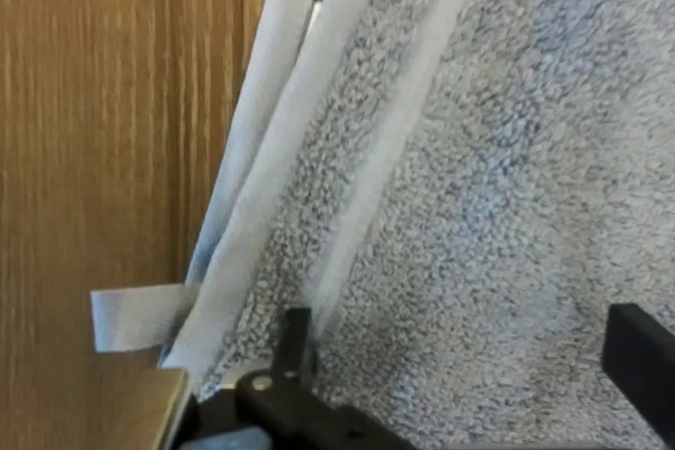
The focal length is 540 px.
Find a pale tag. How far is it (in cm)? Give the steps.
Pixel: (140, 318)
Edge pixels: (92, 322), (187, 314)
Size in pixels = √((187 - 92)² + (322 - 314)²) = 95 px
Physical size ≈ 2.8 cm
Depth = focal length × physical size / size in pixels = 540 × 2.8 / 95 = 15.9 cm
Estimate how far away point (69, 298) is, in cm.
16.2
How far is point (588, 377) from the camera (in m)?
0.17
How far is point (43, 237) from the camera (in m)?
0.16
